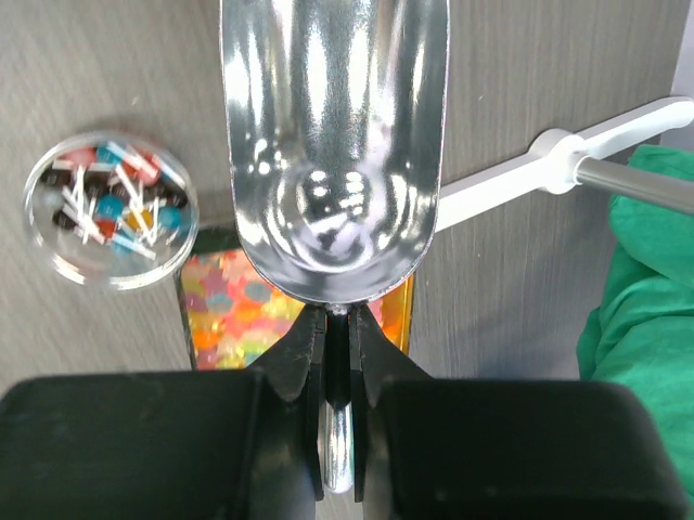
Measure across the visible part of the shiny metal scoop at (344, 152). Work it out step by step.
True size ≈ 6.6 cm
Endpoints: (230, 152), (441, 152)
Size in the image = 441 - 230 = 211 px
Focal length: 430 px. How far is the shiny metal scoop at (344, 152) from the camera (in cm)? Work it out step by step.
Depth = focal length * true size / size in the image = 430 * 6.6 / 211 = 13.5 cm
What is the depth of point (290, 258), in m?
0.136
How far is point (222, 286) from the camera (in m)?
0.308
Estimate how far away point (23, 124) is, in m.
0.234
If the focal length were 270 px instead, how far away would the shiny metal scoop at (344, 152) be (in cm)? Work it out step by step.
Depth = focal length * true size / size in the image = 270 * 6.6 / 211 = 8.4 cm
